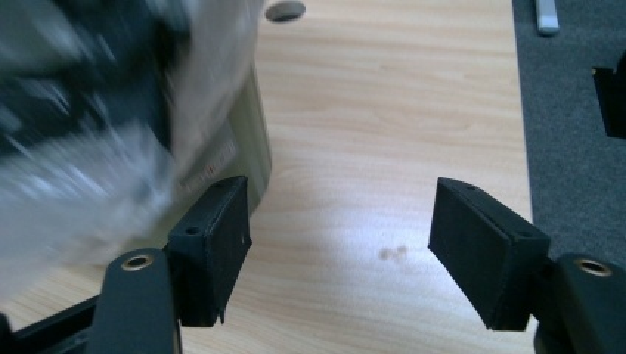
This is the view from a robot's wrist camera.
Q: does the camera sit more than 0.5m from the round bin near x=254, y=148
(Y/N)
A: N.
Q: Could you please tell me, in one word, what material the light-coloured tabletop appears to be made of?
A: Wood
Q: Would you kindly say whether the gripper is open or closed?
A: The gripper is open.
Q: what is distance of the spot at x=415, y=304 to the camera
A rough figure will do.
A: 0.19m.
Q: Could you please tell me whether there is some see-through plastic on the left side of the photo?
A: Yes, there is see-through plastic on the left side.
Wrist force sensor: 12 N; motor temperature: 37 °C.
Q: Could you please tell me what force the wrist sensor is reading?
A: The wrist force sensor is reading 12 N.
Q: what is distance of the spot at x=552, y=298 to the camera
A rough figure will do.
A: 0.06m.
